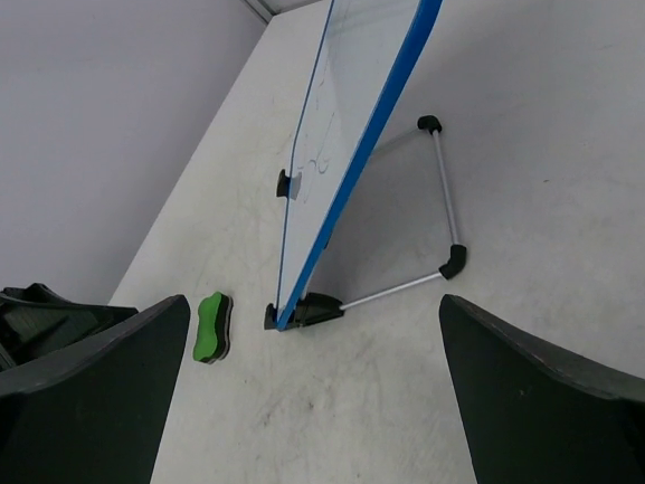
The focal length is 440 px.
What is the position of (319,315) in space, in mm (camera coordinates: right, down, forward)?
(-3, 60, 356)

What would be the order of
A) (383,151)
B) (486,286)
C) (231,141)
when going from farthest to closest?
(231,141) → (383,151) → (486,286)

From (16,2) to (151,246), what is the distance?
0.38 metres

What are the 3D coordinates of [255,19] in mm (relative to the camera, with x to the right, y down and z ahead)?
(-122, -404, 801)

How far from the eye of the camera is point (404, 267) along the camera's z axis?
0.34m

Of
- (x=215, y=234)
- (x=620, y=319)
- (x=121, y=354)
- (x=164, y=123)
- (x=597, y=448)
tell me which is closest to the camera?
(x=597, y=448)

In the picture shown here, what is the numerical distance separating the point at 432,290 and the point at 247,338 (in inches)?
7.89

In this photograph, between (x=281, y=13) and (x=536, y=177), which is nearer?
(x=536, y=177)

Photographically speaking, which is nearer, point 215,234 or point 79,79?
point 215,234

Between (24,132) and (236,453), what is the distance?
22.41 inches

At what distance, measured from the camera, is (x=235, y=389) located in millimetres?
403

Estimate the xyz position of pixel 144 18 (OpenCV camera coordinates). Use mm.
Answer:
(-282, -355, 696)

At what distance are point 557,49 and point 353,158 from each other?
0.25 metres

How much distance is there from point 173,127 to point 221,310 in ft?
1.44

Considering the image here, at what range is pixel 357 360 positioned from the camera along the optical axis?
326mm

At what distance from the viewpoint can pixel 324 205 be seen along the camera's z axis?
222mm

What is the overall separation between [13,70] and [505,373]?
75.3 cm

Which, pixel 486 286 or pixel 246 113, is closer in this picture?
pixel 486 286

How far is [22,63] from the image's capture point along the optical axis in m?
0.62

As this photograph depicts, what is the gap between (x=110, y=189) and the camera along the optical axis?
723 millimetres

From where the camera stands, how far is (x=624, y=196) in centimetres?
25.1

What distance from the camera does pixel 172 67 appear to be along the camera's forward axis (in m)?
0.74

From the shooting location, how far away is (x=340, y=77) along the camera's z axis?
0.24 metres
